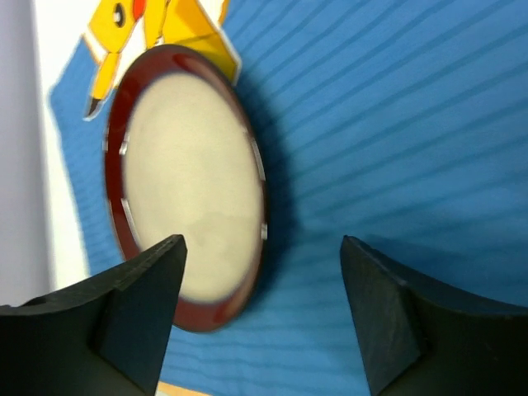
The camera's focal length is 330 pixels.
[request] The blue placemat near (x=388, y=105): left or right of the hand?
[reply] right
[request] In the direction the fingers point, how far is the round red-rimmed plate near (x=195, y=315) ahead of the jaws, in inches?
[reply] 0.3
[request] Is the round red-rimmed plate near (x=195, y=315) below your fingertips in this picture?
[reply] yes
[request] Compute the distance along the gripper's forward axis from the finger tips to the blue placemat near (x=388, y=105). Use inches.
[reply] 1.5
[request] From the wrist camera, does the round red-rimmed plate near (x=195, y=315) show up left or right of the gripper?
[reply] left
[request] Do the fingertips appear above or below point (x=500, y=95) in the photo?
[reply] below
